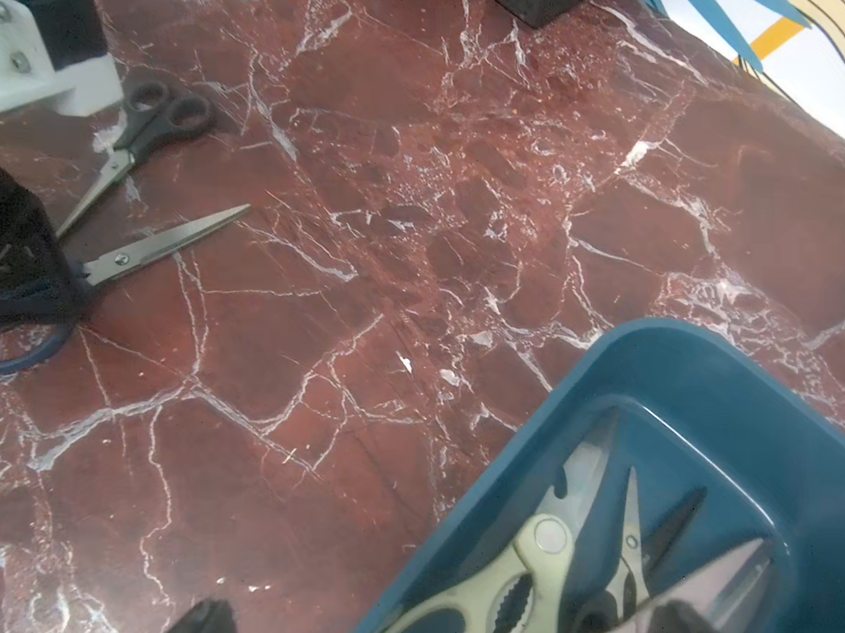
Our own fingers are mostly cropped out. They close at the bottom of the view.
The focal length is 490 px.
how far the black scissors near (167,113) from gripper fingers My estimate: 365 millimetres.
